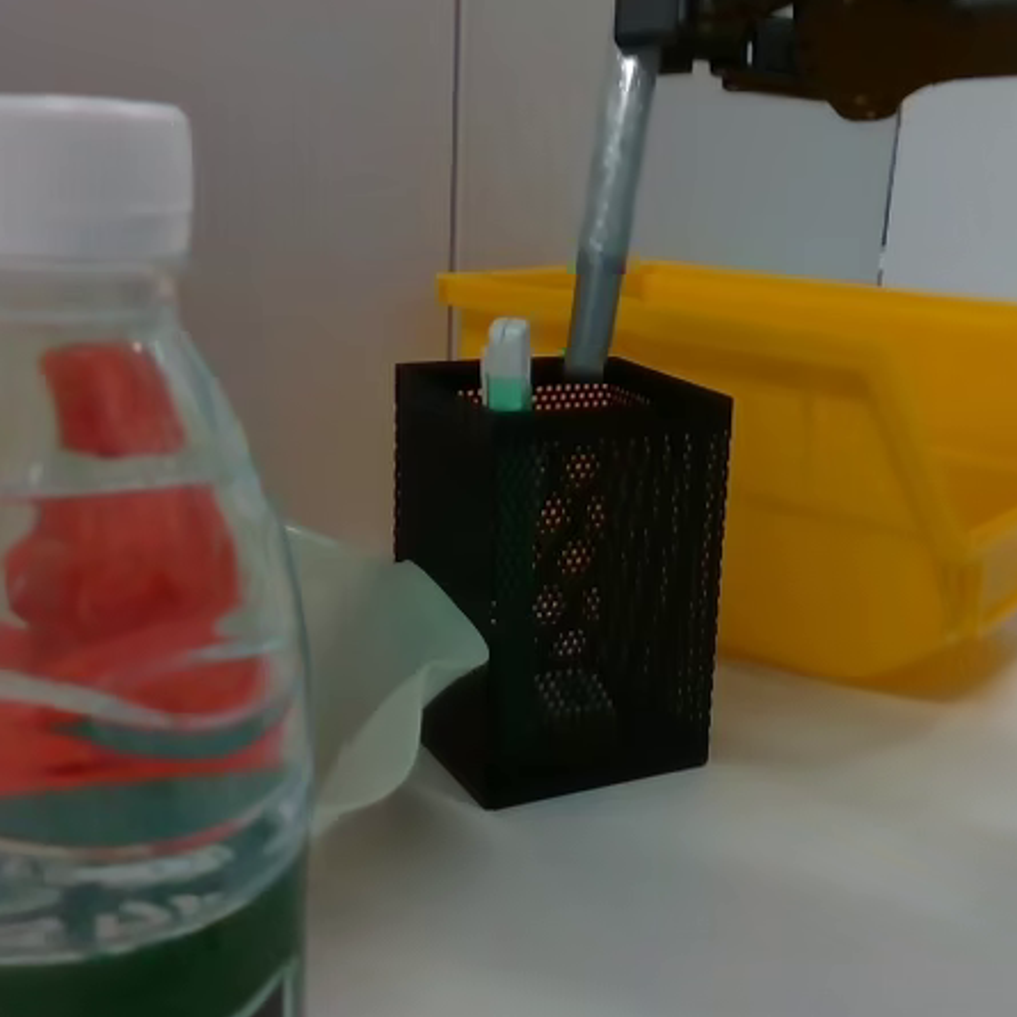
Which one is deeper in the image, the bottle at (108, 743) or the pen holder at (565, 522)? the pen holder
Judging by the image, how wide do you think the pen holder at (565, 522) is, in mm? about 77 mm
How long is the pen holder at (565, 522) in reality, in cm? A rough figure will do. about 13 cm
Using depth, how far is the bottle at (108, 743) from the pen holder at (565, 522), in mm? about 203 mm
